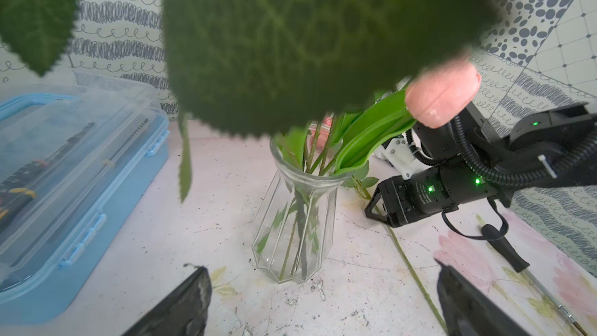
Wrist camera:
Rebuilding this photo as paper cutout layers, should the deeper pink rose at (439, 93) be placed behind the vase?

no

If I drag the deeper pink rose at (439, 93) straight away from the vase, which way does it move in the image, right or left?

right

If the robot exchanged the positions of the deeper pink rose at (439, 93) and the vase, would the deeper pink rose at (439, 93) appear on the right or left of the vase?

left

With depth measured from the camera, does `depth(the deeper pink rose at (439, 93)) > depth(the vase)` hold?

no

